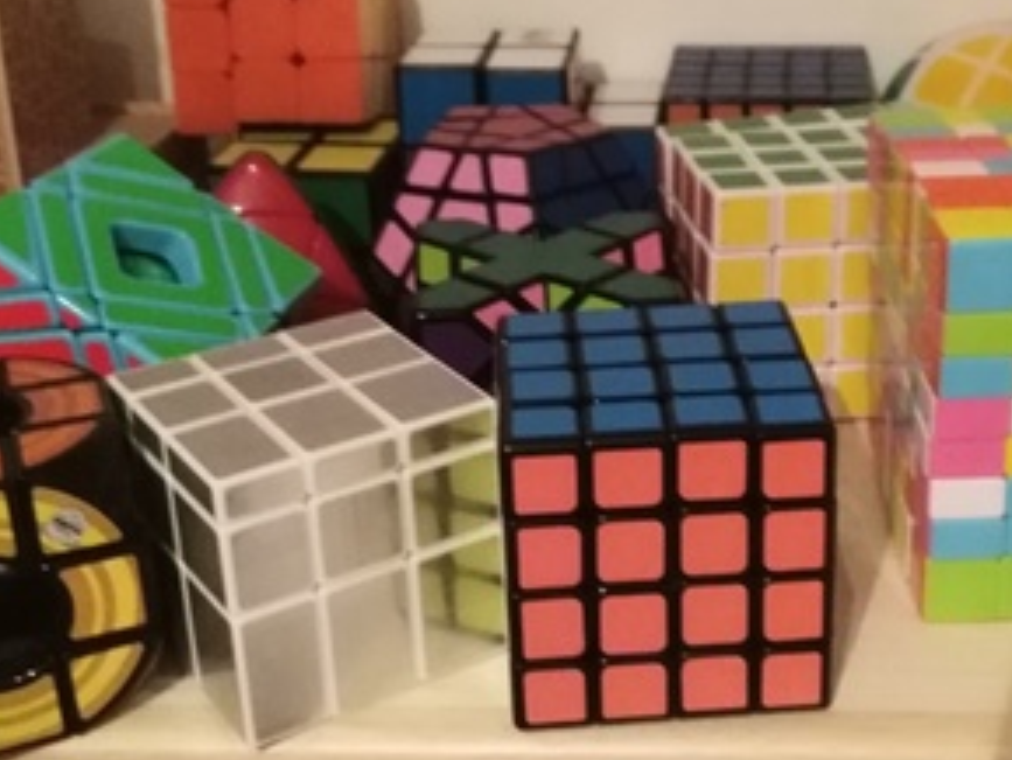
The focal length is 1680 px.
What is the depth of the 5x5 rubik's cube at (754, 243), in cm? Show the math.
Edges: (839, 109), (839, 417)
Real size: about 8.7 cm
Size in the image = 417 - 109 = 308 px
Distance from the camera = focal length * real size / size in the image = 1680 * 8.7 / 308 = 47.5 cm
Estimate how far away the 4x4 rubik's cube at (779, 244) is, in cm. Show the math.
Edges: (840, 109), (840, 418)
Real size: about 8.7 cm
Size in the image = 418 - 109 = 309 px
Distance from the camera = focal length * real size / size in the image = 1680 * 8.7 / 309 = 47.3 cm
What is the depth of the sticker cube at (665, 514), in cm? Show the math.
Edges: (665, 306), (665, 718)
Real size: about 8.4 cm
Size in the image = 718 - 306 = 412 px
Distance from the camera = focal length * real size / size in the image = 1680 * 8.4 / 412 = 34.3 cm
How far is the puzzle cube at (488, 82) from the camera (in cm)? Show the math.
Edges: (396, 100), (580, 80)
Real size: about 5.9 cm
Size in the image = sqrt((580 - 396)^2 + (100 - 80)^2) = 185 px
Distance from the camera = focal length * real size / size in the image = 1680 * 5.9 / 185 = 53.6 cm
